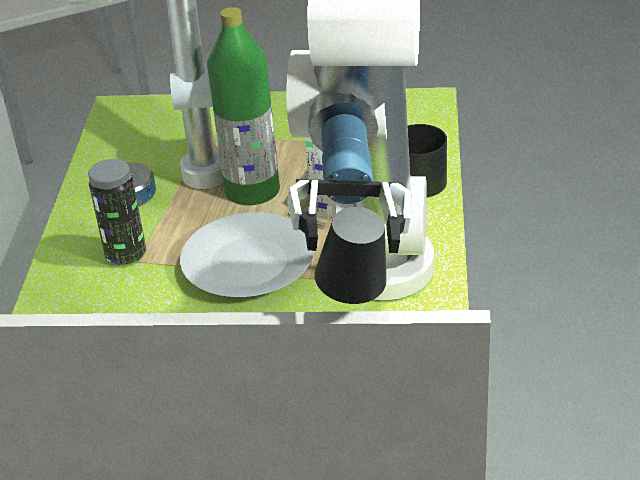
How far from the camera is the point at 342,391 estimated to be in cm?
137.7

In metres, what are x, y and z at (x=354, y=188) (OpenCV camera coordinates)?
(0.039, -0.058, 1.357)

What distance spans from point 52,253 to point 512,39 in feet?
8.000

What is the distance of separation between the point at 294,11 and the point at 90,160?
7.483ft

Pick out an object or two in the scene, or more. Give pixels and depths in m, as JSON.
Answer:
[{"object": "jar", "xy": [117, 211], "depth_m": 1.710}, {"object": "bottle", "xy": [243, 113], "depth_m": 1.769}]

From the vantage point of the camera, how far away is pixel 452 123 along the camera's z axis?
2.022 m

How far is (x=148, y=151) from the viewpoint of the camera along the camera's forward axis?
2014 millimetres

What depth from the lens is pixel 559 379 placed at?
2.696m

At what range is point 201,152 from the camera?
6.182ft

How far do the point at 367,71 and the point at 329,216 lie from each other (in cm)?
47.7

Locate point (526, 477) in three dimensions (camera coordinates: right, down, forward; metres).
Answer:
(0.427, 0.491, 2.482)

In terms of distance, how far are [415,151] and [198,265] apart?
40.5 cm

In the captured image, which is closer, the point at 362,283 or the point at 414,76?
the point at 362,283

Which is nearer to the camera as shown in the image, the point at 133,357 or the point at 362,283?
the point at 362,283

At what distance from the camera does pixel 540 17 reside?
4.020 meters

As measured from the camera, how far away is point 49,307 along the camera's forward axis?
5.621 ft

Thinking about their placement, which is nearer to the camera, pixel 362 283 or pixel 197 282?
pixel 362 283

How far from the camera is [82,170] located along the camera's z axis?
78.03 inches
